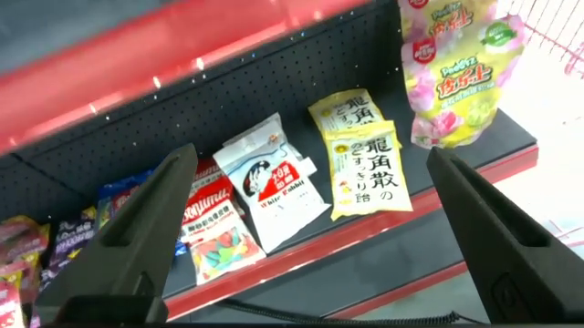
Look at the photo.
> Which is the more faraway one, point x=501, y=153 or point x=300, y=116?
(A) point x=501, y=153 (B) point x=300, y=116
B
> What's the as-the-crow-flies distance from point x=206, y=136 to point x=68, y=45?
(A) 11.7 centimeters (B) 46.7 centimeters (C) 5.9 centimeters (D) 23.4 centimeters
B
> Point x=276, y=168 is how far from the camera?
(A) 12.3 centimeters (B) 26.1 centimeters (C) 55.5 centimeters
C
